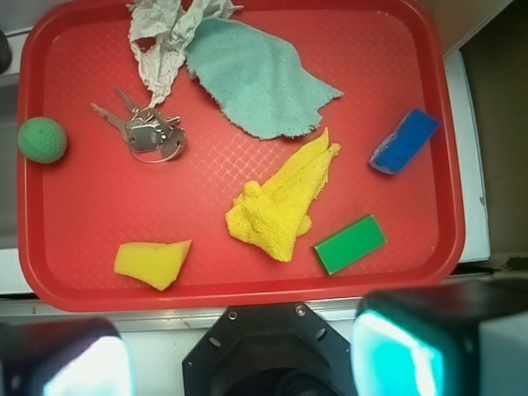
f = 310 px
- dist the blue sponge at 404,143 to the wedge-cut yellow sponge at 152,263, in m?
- about 0.249 meters
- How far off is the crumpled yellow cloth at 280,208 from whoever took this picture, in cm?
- about 27.1 centimeters
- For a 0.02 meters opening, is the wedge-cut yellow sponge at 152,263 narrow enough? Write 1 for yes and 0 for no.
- 0
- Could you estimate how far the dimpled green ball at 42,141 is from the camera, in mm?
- about 258 millimeters
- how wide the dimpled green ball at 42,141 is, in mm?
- about 40 millimeters
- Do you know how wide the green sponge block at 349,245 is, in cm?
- about 3.0 centimeters
